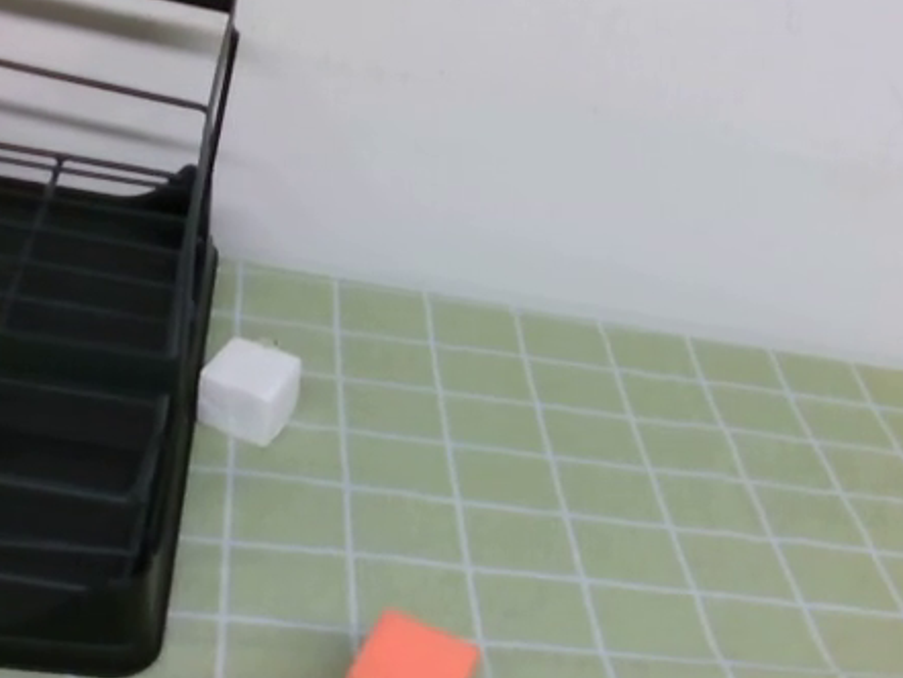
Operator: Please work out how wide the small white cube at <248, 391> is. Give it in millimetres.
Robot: Around 46 mm.
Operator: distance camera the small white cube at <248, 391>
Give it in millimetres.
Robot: Around 558 mm.
